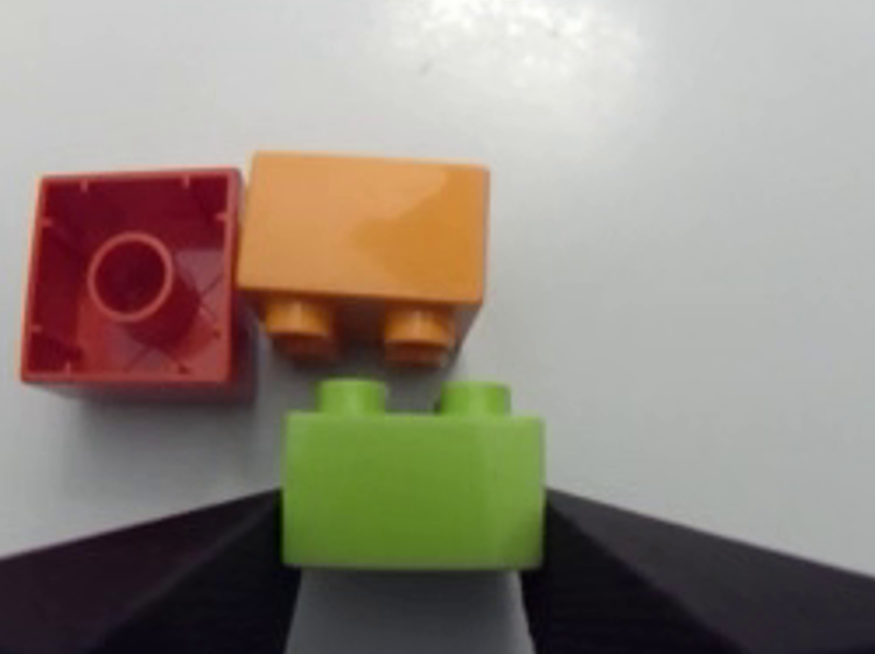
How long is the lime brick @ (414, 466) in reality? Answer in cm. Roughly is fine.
The physical length of the lime brick @ (414, 466) comes to roughly 3cm.
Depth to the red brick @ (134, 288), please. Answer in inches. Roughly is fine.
The distance from the camera to the red brick @ (134, 288) is 5in.
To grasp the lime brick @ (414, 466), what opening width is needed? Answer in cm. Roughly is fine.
The breadth of the lime brick @ (414, 466) is about 2cm.
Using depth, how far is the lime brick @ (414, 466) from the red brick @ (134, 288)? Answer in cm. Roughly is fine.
The distance from the lime brick @ (414, 466) to the red brick @ (134, 288) is 5cm.
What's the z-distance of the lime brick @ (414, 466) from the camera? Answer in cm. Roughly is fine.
The estimated depth of the lime brick @ (414, 466) from the camera is 10cm.
